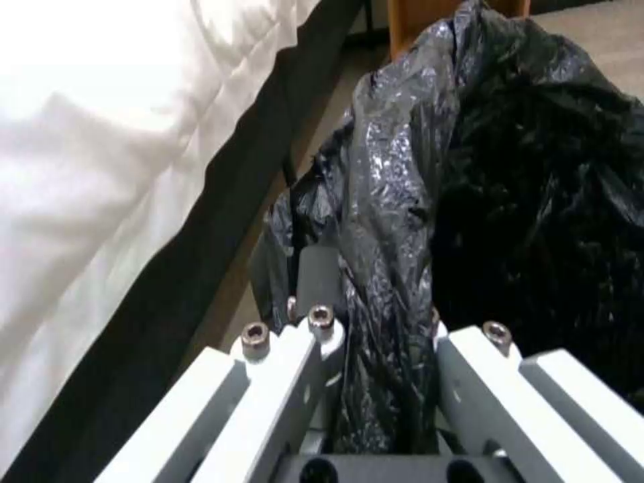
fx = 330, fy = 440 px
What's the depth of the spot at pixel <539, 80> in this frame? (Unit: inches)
Close to 5.9 in.
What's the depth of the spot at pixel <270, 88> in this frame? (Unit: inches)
Close to 21.2 in.
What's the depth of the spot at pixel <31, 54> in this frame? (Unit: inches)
Close to 6.4 in.
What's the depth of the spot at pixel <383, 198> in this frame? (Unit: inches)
Close to 4.0 in.
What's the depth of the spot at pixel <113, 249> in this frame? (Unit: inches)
Close to 8.7 in.
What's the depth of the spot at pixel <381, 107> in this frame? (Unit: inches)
Close to 4.6 in.
